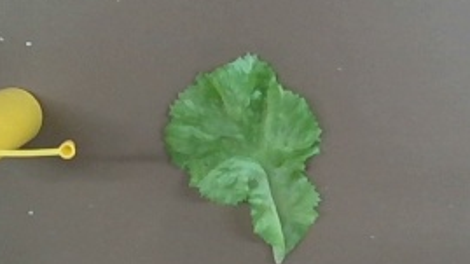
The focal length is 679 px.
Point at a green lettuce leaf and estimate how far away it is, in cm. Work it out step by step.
Pixel: (247, 140)
Edge pixels: (187, 85), (319, 211)
Apparent span = √((319 - 187)² + (211 - 85)²) = 182 px
True span ≈ 15.0 cm
Distance = focal length · true span / apparent span = 679 · 15.0 / 182 = 56.0 cm
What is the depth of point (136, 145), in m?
0.56
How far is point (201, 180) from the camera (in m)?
0.55
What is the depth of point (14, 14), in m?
0.55
